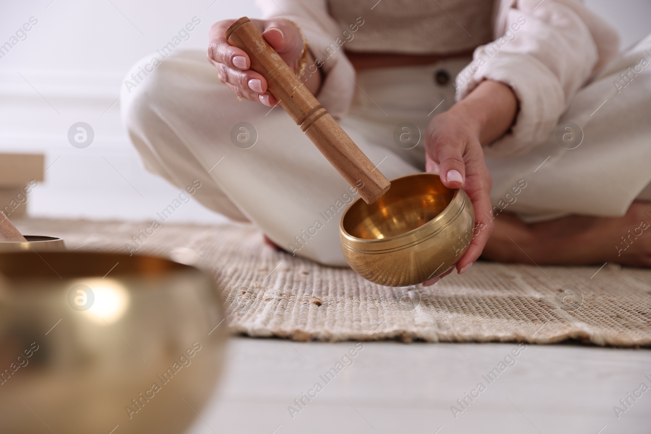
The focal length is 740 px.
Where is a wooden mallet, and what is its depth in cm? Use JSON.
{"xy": [309, 112], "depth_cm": 57.6}
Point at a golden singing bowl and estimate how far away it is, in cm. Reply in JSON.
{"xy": [408, 232], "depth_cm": 57.3}
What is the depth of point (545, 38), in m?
0.78
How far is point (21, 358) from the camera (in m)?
0.34
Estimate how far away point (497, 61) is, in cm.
74.8
